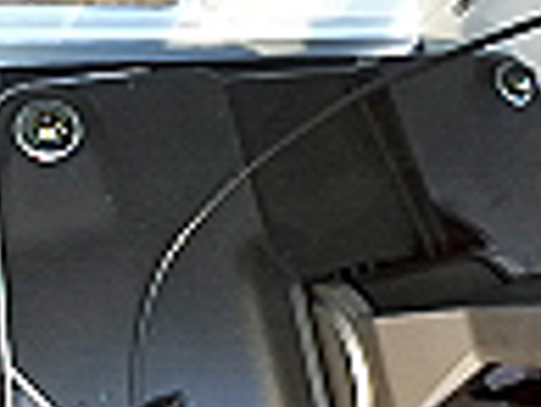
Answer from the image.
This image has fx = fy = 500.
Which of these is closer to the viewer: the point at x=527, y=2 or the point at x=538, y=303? the point at x=538, y=303
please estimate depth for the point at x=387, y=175 roughly 569 mm
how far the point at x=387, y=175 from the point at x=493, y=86 roughly 192 mm
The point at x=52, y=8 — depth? roughly 645 mm
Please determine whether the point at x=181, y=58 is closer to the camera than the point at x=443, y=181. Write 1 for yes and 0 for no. 0
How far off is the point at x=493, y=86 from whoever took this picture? roughly 629 mm
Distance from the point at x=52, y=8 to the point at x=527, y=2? roughly 639 mm
